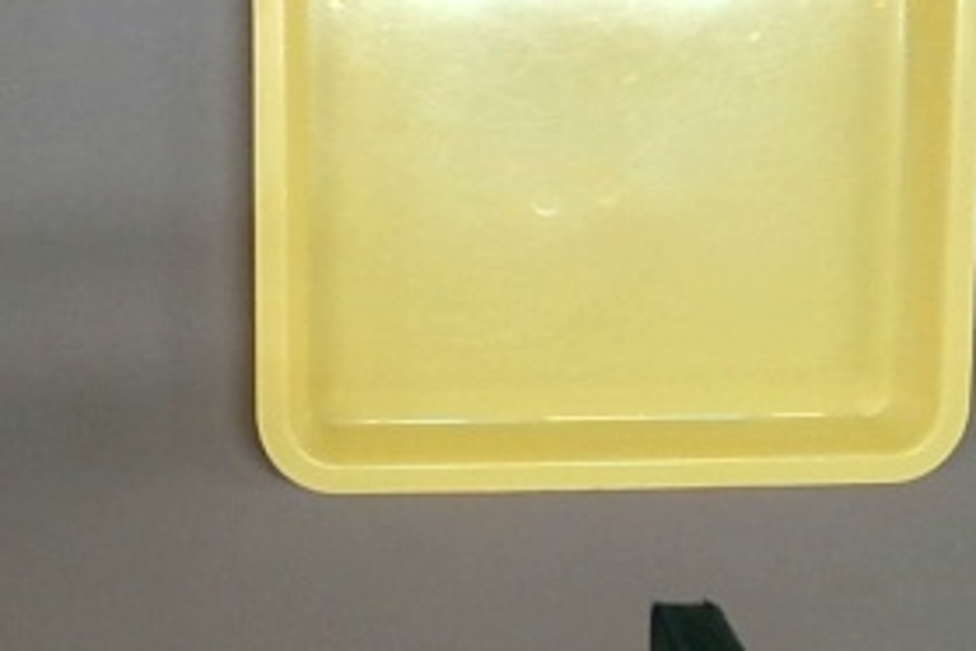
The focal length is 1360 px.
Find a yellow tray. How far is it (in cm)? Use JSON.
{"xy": [620, 187], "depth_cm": 64.1}
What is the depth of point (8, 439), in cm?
63.8
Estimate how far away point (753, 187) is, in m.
0.643
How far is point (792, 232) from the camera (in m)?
0.646
